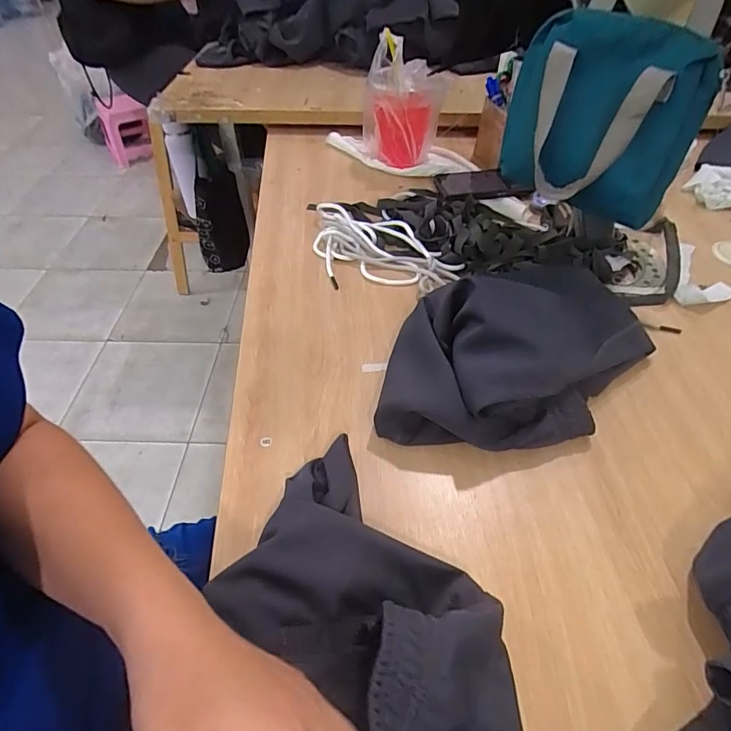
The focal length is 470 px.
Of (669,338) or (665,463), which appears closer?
(665,463)

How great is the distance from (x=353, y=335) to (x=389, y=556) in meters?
0.282

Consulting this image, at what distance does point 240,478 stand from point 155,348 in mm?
1330

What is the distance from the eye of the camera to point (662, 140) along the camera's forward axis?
0.454m

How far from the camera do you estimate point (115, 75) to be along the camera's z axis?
118.6 centimetres

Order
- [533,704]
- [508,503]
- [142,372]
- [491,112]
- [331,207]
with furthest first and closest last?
1. [142,372]
2. [491,112]
3. [331,207]
4. [508,503]
5. [533,704]

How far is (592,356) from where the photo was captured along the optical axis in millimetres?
479

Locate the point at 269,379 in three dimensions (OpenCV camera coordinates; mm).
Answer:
(-108, 16, 524)

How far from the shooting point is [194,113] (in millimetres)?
933

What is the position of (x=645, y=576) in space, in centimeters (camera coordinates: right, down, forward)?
(22.9, 17.2, 38.2)

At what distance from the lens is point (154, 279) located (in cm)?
187.3

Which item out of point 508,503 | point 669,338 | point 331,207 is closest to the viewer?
point 508,503

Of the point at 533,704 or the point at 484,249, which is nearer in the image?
the point at 533,704

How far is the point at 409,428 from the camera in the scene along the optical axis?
0.452 m

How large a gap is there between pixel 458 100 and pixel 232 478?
91.2 centimetres

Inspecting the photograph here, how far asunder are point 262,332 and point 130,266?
1597 mm

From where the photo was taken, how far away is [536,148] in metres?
0.525

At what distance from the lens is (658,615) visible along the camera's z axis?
362 mm

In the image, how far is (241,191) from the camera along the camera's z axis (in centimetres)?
129.7

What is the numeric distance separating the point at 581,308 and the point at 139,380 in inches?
56.25

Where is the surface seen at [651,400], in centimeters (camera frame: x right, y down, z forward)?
(30.7, 3.8, 50.2)

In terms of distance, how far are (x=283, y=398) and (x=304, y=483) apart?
12.0 cm

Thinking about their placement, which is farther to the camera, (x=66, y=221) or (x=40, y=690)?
(x=66, y=221)
